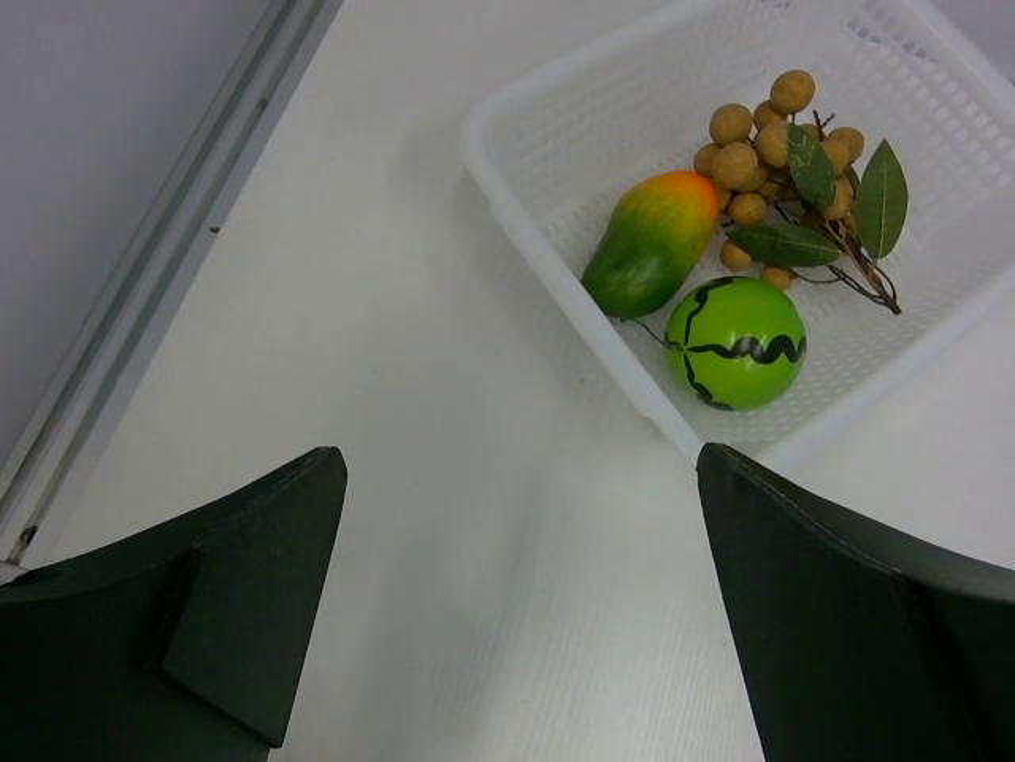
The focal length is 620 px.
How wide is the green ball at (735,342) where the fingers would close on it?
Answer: Just about 79 millimeters.
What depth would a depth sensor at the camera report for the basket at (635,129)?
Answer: About 447 millimeters.
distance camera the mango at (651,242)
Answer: I'd say 388 millimeters.
